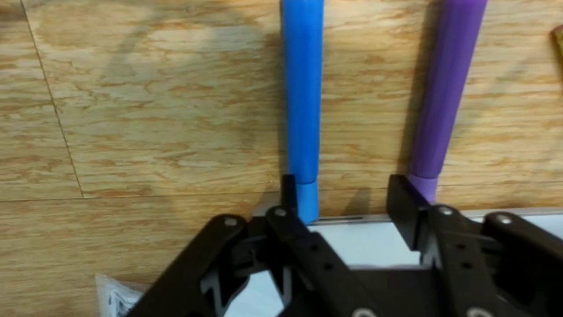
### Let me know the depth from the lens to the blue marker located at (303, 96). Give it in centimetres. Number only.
15.0

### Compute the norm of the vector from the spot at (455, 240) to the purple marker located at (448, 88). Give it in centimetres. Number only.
8.4

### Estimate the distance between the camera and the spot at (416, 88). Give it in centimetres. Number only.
16.8

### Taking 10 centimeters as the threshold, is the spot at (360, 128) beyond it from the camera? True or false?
True.

